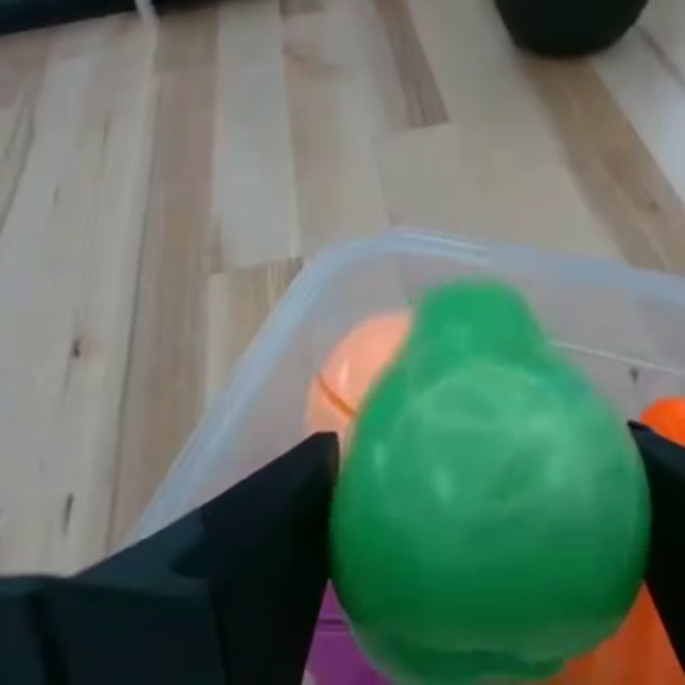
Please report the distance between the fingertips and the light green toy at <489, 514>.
approximately 39 millimeters
